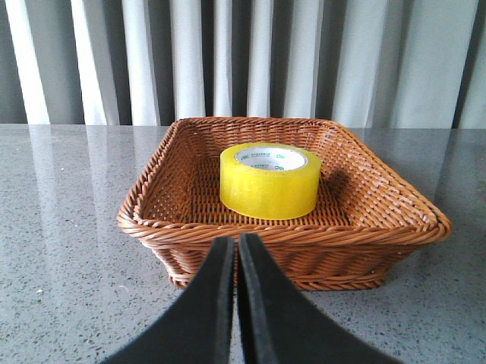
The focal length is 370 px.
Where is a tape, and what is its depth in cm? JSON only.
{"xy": [269, 182], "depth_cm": 36.0}
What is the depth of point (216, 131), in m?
0.549
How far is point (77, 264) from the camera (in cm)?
32.7
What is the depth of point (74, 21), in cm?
68.3
